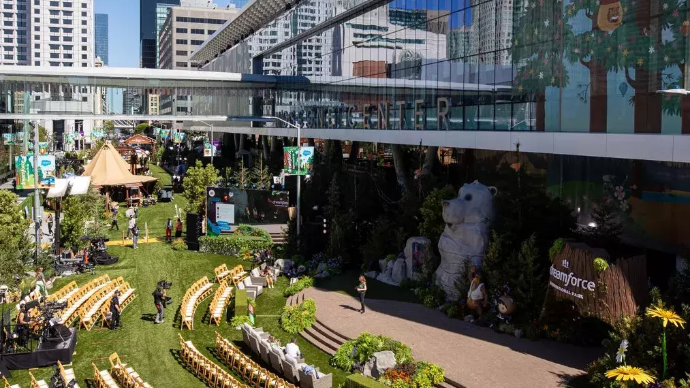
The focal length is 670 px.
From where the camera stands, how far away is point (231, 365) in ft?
63.3

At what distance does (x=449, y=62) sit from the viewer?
2940 cm

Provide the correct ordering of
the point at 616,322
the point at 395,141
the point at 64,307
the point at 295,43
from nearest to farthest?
the point at 616,322 → the point at 64,307 → the point at 395,141 → the point at 295,43

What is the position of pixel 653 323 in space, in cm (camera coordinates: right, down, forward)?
(704, 293, 1550)

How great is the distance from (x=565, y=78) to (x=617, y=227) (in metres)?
5.18

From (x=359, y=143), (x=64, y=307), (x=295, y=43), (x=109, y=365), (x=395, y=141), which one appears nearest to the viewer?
(x=109, y=365)

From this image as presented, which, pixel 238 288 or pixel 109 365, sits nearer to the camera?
pixel 109 365

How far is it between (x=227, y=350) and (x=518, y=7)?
635 inches

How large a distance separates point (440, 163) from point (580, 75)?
1142 centimetres

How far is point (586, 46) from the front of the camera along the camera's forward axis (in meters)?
20.8

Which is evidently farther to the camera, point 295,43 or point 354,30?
point 295,43

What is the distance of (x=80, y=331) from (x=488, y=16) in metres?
19.3

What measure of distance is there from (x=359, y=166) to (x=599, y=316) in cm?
2325

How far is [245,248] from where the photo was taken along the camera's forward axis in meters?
34.5

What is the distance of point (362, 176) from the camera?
35.6m

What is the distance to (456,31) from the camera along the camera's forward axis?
29.1m

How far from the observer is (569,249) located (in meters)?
17.9

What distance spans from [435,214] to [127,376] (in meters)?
13.0

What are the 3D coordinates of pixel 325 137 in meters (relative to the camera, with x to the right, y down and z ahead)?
(-1.22, -3.66, 42.06)

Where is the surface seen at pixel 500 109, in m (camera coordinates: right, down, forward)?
(5.92, -3.23, 25.21)

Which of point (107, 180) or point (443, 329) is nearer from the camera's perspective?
point (443, 329)

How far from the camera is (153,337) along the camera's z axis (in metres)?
21.9

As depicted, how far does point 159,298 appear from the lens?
23337mm
